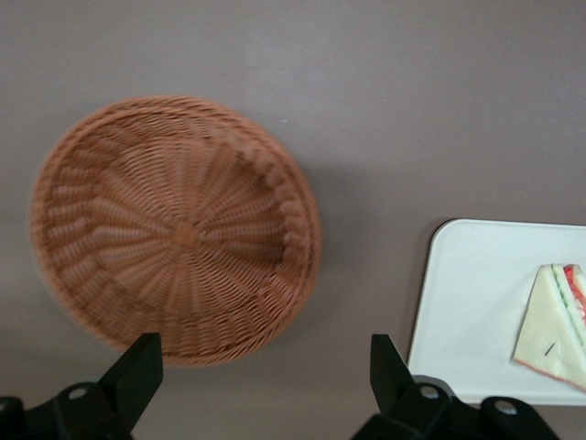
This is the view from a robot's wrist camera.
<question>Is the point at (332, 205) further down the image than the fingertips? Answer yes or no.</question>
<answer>No</answer>
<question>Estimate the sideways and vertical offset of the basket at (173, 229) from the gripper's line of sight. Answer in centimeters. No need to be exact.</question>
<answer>left: 12, then up: 1</answer>
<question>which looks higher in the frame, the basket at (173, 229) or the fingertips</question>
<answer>The basket at (173, 229)</answer>
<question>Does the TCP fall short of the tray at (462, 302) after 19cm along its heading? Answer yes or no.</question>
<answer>Yes</answer>
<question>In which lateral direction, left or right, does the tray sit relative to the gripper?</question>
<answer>right</answer>
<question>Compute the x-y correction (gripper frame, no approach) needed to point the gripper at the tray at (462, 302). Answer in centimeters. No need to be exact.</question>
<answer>right: 23, then down: 10</answer>
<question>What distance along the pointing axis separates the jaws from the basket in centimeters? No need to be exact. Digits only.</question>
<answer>24</answer>
